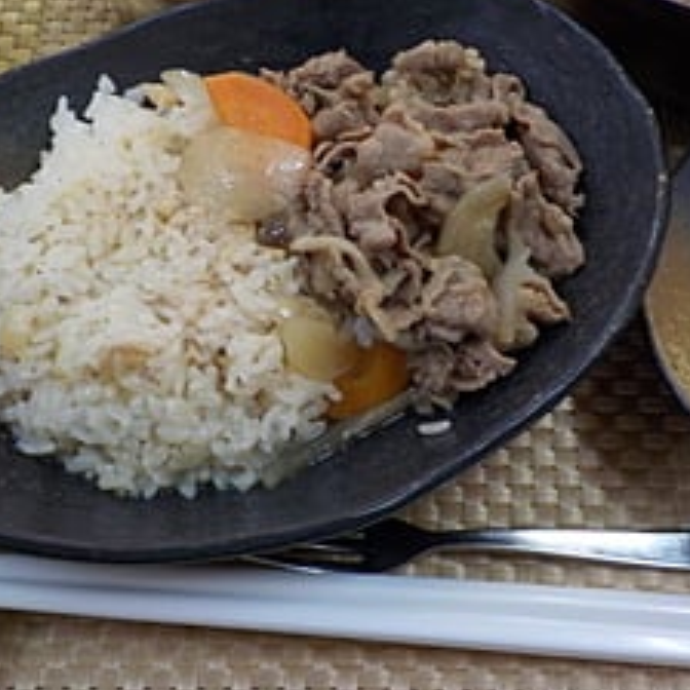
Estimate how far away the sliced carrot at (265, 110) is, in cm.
33.6
